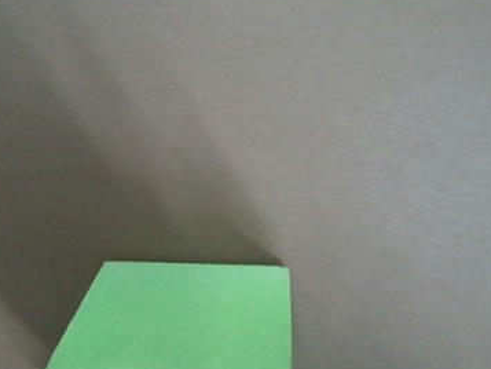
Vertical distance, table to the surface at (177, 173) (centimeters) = 0.0
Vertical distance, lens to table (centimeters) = 16.0
